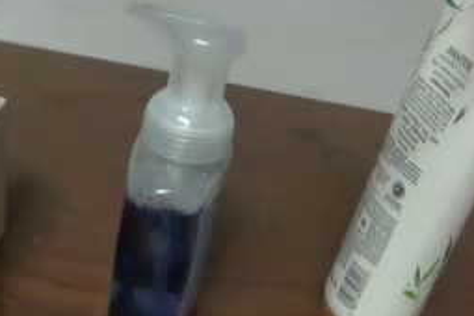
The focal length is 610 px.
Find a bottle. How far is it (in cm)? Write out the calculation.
Pixel: (181, 153)
Edges: (128, 176), (222, 182)
Size in pixels = √((222 − 128)² + (182 − 176)²) = 94 px
Real size ≈ 4.2 cm
Depth = focal length × real size ÷ size in pixels = 610 × 4.2 ÷ 94 = 27.3 cm
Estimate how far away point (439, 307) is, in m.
0.369
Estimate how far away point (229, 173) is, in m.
0.465
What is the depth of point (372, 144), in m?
0.544
